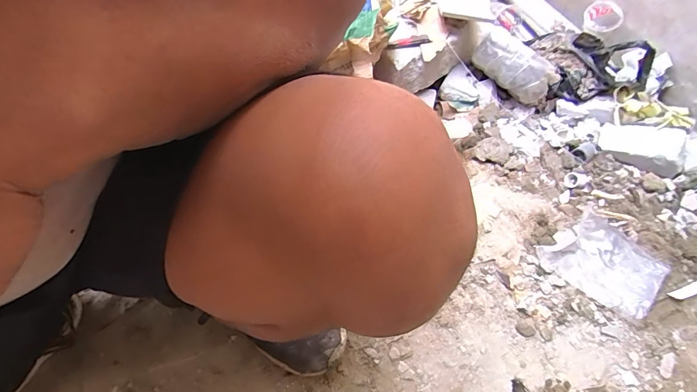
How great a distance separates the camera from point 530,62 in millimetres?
764

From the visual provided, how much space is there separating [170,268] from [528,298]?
0.532 metres

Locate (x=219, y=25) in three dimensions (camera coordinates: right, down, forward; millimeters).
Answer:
(-59, -78, 183)

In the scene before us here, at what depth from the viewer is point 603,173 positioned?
2.308ft

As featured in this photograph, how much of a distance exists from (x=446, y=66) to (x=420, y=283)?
2.280ft

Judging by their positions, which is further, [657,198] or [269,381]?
[657,198]

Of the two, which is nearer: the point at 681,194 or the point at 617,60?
the point at 681,194

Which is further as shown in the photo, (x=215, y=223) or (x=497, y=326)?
(x=497, y=326)

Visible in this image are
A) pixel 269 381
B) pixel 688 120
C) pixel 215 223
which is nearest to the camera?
pixel 215 223

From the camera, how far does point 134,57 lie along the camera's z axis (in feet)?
0.486

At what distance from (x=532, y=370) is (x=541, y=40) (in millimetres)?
686

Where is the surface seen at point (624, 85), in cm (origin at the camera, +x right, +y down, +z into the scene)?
(55.5, -22.3, 80.3)

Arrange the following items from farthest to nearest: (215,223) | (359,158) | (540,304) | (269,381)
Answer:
(540,304), (269,381), (215,223), (359,158)

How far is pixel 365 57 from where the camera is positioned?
0.625 m

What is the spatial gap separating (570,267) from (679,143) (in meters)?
0.307

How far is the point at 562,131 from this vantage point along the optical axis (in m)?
0.761

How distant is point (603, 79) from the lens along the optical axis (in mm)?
780

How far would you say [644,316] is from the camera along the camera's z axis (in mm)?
557

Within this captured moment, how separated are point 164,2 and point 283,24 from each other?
2.68 inches

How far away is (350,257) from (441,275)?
5.6cm

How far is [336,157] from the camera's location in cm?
16.8

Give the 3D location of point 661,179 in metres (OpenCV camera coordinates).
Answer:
(0.538, -0.028, 0.687)

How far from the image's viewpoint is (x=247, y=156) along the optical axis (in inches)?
7.51
